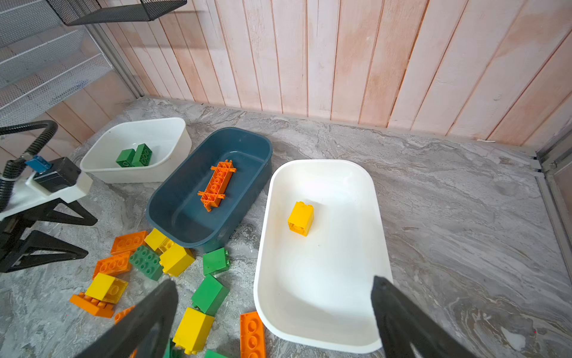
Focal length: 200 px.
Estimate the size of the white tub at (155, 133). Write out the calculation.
Real span ≈ 25.4 cm
Edge pixels: (83, 158), (191, 147)
Span in pixels = √((191 − 83)² + (158 − 147)²) = 109 px
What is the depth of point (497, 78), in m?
0.350
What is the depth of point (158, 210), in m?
0.376
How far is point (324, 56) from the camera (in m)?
0.446
